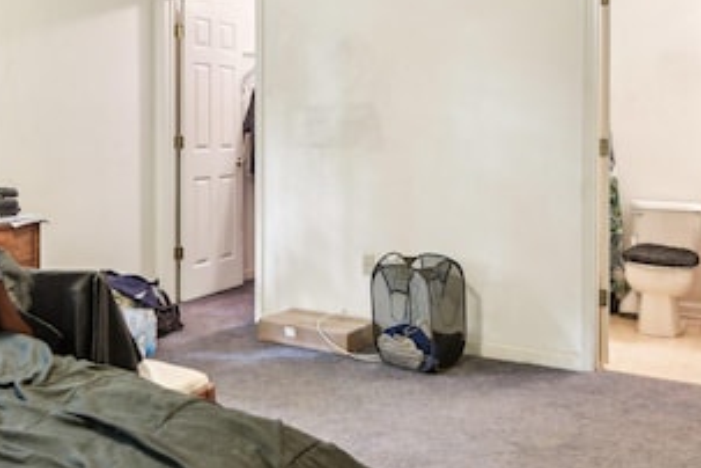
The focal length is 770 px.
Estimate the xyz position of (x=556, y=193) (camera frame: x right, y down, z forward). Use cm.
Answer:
(101, -22, 394)

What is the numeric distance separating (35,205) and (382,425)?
2.28 meters

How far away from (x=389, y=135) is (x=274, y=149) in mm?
766

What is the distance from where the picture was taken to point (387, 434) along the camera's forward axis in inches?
124

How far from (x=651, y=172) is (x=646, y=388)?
196 cm

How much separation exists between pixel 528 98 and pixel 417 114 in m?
0.61

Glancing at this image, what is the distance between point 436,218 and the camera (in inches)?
167

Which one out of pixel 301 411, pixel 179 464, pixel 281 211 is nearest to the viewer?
pixel 179 464

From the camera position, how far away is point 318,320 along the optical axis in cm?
437

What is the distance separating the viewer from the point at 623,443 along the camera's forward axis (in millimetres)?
3134

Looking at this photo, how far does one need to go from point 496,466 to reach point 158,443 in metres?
1.86

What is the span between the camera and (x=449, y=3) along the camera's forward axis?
4.06 m

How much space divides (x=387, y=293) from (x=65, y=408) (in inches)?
110

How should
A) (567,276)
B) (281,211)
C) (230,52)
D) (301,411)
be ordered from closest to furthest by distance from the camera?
1. (301,411)
2. (567,276)
3. (281,211)
4. (230,52)

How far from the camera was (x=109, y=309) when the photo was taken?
201cm

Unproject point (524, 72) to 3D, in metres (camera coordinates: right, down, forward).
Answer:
(0.88, -0.83, 3.94)

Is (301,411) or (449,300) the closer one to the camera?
(301,411)

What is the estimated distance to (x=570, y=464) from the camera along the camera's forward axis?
2.94 meters

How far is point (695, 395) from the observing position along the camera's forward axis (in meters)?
3.72

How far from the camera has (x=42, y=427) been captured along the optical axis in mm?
1331

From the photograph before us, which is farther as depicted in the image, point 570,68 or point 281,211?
point 281,211

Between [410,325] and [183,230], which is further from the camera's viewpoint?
[183,230]

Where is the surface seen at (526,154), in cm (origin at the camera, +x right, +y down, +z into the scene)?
(89, -42, 399)
